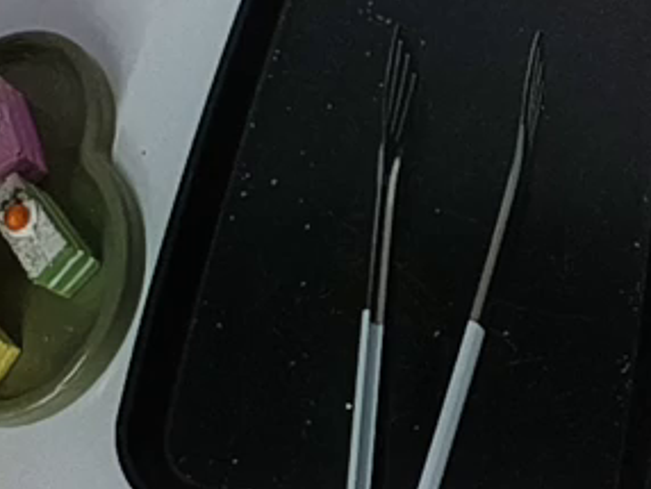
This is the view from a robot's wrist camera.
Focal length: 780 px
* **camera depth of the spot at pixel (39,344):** 40.2cm
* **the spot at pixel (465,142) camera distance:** 37.8cm
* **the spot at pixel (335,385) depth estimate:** 35.5cm
